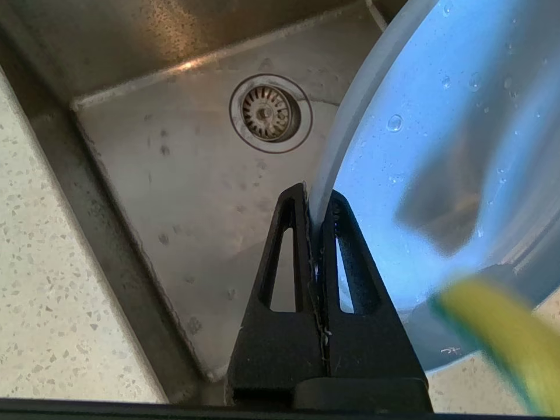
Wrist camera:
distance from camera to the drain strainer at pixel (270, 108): 54.0 centimeters
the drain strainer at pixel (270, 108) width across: 11.8 centimeters
